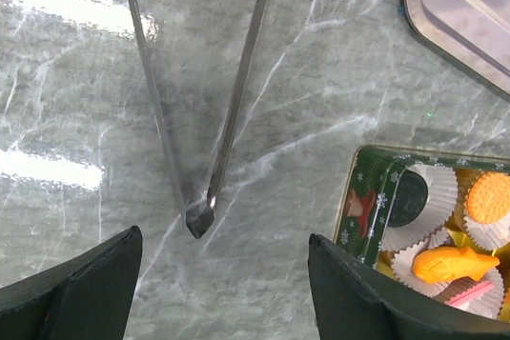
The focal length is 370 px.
1. Please estimate how far the round orange cookie located at (491, 197) lies ahead of the gripper tips along its pointing axis. Measure in cm.
11.6
2. How far left or right should I steer the arm to line up with the round orange cookie located at (491, 197), in cm? Count left as positive.
-21.5
